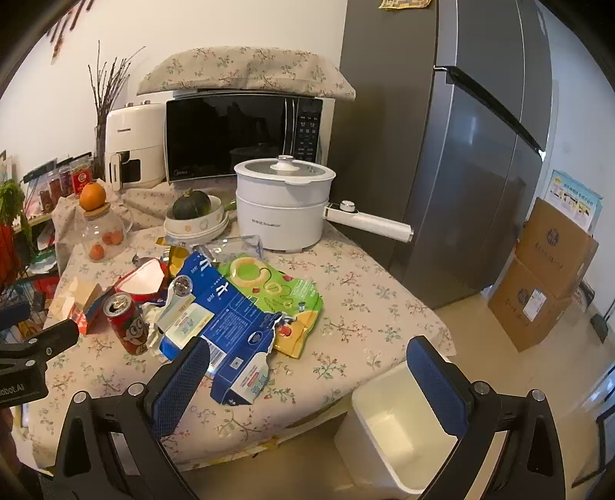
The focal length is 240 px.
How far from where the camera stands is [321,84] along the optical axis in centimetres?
50.6

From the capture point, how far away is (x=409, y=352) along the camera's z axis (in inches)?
4.00

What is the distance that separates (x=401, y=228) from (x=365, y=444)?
1.427 ft

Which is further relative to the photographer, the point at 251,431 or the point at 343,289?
the point at 343,289

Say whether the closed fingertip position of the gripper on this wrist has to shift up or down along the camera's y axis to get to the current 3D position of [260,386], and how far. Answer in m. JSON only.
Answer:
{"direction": "down", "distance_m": 0.106}

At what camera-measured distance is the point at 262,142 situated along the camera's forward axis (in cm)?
59.3

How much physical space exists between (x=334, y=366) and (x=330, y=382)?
0.090 feet

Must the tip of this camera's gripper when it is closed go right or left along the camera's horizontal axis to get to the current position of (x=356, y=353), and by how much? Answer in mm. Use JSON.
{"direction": "right", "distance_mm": 71}

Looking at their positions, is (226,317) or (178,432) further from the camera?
(226,317)

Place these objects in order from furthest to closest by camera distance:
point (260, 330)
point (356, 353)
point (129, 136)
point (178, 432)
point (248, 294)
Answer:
1. point (129, 136)
2. point (248, 294)
3. point (356, 353)
4. point (260, 330)
5. point (178, 432)

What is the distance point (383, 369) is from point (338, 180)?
0.787m

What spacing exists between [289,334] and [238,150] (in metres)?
0.528

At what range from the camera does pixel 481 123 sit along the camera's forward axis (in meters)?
0.407

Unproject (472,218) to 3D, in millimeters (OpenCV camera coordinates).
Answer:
(519, -164, 608)

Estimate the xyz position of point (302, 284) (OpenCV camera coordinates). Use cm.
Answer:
(-1.1, 2.4, 39.9)

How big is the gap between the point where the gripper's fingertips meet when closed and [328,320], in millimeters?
261

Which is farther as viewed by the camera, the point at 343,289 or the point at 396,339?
the point at 343,289

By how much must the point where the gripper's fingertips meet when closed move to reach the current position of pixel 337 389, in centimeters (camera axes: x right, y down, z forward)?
(3.6, 12.0, 15.5)

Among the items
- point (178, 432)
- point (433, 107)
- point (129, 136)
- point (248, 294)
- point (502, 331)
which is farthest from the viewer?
point (502, 331)

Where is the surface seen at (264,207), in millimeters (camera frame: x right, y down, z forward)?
(-90, -127, 464)

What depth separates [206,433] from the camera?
209 mm

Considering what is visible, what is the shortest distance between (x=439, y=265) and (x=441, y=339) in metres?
0.359

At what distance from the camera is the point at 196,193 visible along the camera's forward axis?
509mm

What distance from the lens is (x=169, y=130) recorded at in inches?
18.38

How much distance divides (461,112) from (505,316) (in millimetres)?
918

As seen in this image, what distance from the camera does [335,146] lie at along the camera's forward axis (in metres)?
0.884

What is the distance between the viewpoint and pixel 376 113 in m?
0.603
